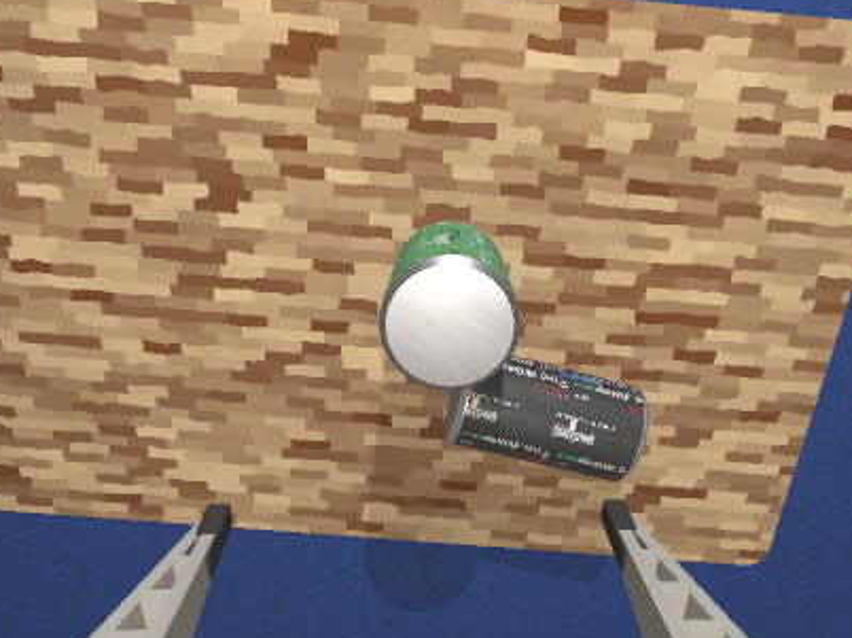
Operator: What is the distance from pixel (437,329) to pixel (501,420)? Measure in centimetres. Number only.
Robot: 9
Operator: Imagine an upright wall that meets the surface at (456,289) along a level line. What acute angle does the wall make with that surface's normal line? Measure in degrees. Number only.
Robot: 0
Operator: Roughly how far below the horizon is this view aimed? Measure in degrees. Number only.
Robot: 72
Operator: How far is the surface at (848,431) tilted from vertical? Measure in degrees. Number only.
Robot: 90
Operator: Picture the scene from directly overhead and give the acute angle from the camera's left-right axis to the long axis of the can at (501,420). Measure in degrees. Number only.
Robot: 14
